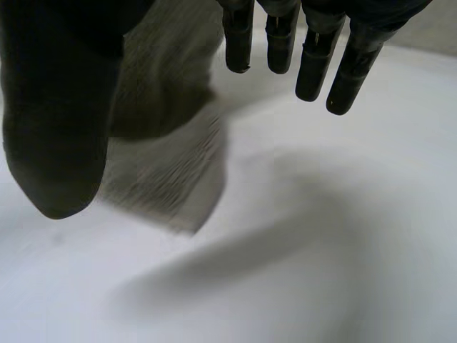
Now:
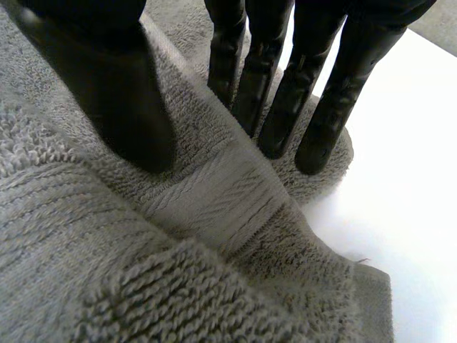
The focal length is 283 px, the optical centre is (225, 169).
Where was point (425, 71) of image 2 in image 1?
out of view
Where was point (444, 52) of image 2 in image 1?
out of view
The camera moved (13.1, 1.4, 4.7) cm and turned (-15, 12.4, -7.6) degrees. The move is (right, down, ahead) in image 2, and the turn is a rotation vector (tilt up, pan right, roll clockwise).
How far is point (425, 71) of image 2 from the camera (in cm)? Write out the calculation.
In image 1: out of view, so can't triangulate
Depth by eye: about 36.2 cm
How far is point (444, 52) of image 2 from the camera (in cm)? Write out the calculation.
In image 1: out of view, so can't triangulate
Depth by eye: about 43.8 cm
